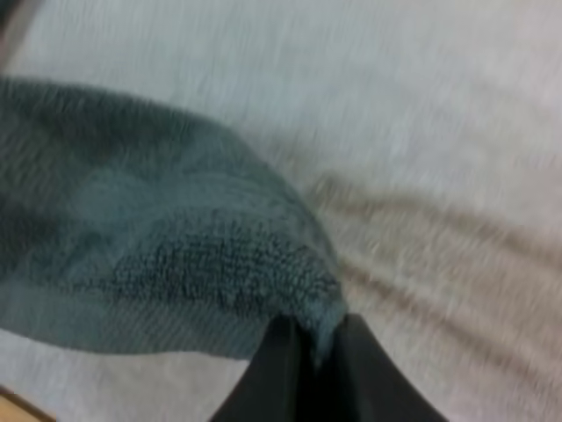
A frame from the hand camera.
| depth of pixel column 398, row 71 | 16 inches. |
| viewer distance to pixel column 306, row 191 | 16 inches. |
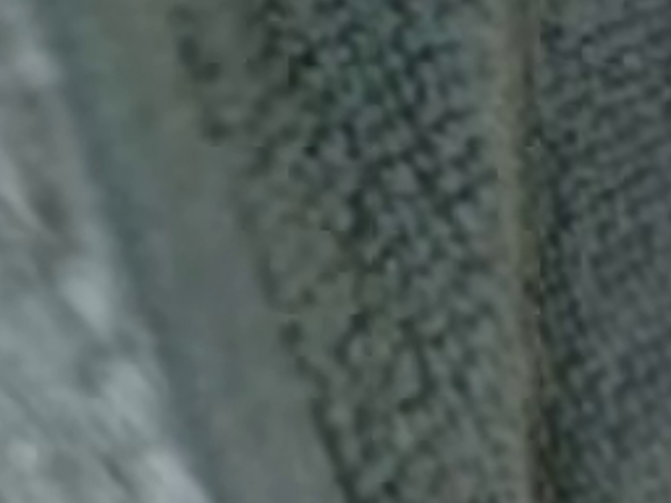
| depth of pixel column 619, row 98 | 5 inches. |
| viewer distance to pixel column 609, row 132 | 5 inches. |
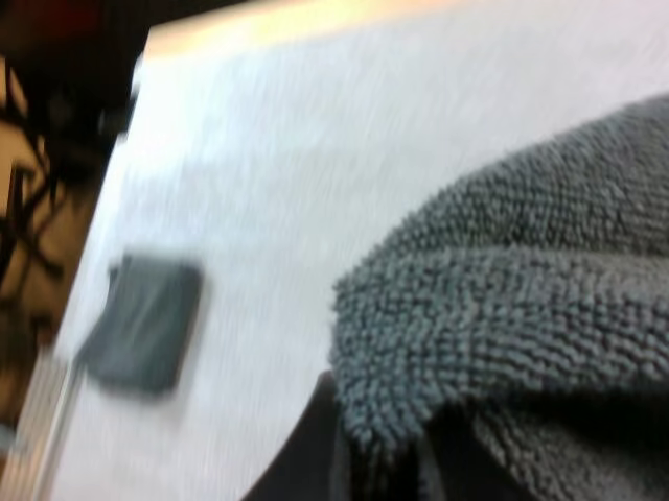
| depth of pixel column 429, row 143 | 20 inches. |
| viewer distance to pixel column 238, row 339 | 23 inches. |
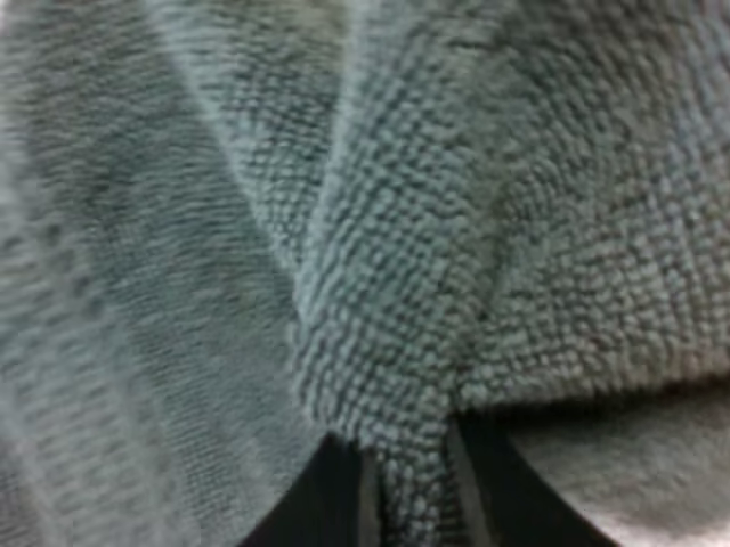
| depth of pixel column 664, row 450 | 5 inches. |
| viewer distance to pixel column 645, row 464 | 5 inches. |
